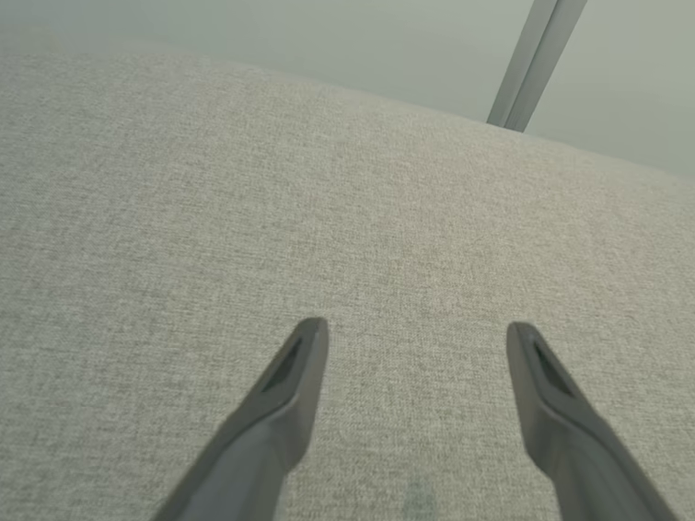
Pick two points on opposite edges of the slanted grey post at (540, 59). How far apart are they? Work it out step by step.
Physical size ≈ 6.0 cm
Edges: (514, 47), (555, 67)
Size in pixels = √((555 − 514)² + (67 − 47)²) = 46 px
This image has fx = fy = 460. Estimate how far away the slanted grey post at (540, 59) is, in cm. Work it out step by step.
Distance from the camera = focal length × physical size ÷ size in pixels = 460 × 6.0 ÷ 46 = 60.0 cm
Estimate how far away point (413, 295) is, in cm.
18.4
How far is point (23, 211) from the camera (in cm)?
16.0
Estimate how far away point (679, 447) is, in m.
0.170
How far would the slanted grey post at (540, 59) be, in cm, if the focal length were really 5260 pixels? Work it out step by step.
Distance from the camera = focal length × physical size ÷ size in pixels = 5260 × 6.0 ÷ 46 = 686.1 cm
